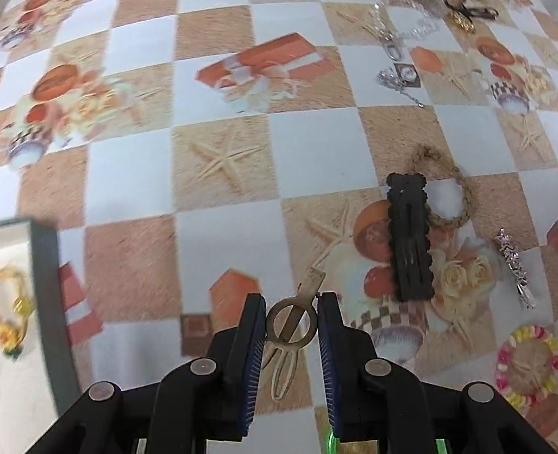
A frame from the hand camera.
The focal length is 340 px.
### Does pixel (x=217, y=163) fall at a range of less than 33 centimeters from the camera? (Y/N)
Y.

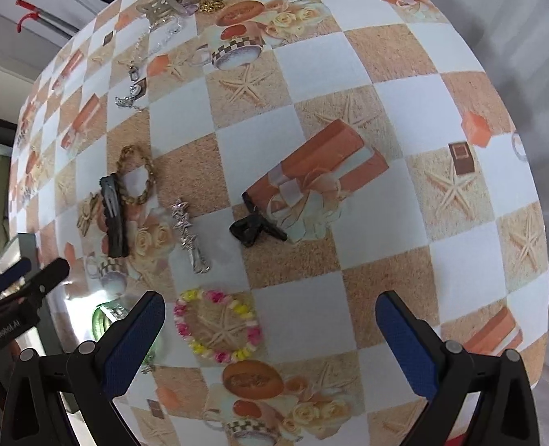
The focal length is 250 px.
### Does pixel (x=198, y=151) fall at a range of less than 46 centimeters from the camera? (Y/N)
Y.

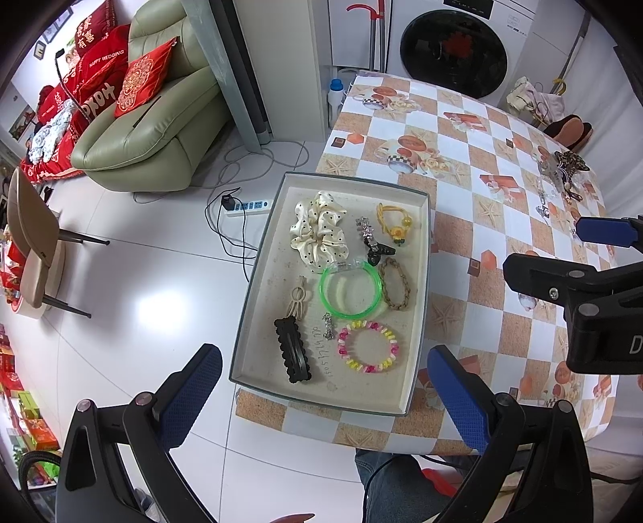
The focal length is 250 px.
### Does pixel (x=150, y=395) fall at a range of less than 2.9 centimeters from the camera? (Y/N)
N.

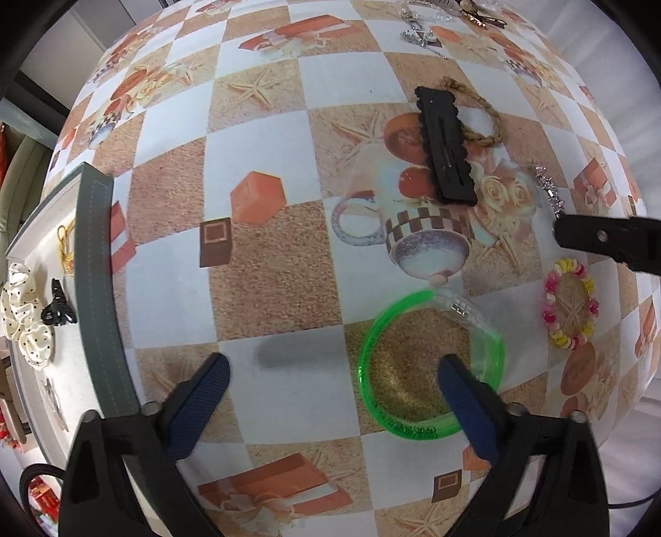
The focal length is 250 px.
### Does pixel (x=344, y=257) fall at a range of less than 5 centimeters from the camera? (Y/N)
N.

